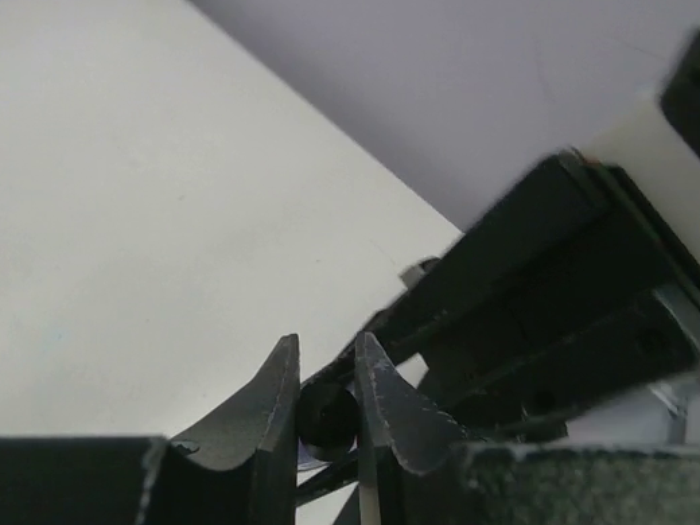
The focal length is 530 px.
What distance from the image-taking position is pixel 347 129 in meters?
0.84

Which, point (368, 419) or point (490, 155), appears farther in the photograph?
point (490, 155)

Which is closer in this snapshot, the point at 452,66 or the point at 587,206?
the point at 587,206

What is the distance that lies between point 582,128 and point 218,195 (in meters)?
0.46

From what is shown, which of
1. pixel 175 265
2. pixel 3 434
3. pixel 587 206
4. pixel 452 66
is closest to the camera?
pixel 587 206

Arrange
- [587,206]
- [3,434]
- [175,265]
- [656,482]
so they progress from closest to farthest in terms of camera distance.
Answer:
[656,482]
[587,206]
[3,434]
[175,265]

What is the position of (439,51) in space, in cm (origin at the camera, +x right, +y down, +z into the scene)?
(11.7, -27.7, 70.8)

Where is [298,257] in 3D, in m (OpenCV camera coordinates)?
(-0.062, -0.005, 0.625)

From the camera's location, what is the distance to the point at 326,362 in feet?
1.86

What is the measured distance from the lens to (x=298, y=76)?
0.83 meters

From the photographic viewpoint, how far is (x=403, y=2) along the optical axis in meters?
0.70

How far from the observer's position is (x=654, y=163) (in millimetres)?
145

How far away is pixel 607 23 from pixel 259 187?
0.44 meters

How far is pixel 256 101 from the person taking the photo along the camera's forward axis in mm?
738

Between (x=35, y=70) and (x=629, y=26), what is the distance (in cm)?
67.0

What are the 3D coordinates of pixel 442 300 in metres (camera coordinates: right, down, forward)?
(0.027, 0.011, 0.157)

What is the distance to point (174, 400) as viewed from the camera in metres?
0.48

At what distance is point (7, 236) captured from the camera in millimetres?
490

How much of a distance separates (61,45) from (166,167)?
211 mm

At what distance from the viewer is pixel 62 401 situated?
0.44m

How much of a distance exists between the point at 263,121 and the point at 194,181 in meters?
0.15

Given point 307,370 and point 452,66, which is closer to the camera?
point 307,370

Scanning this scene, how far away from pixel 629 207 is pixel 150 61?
69.2 centimetres
